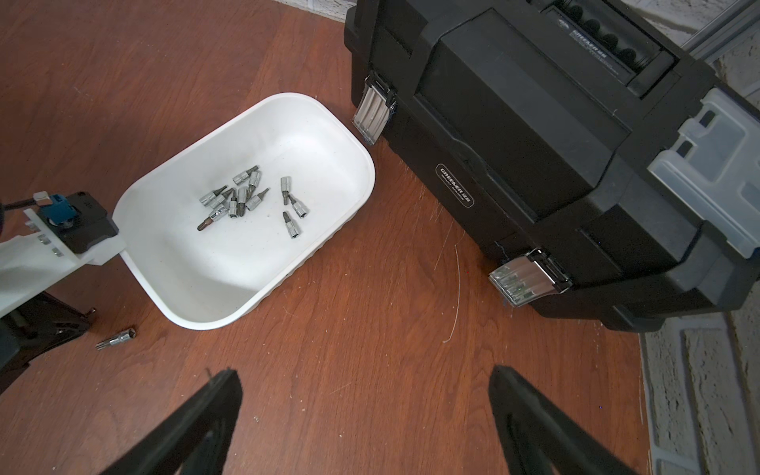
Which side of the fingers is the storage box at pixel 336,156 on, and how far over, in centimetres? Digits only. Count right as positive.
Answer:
-4.4
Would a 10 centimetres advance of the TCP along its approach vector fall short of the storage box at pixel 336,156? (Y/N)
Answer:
Y
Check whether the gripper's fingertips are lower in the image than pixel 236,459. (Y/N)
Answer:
N
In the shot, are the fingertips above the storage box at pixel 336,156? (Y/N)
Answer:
N
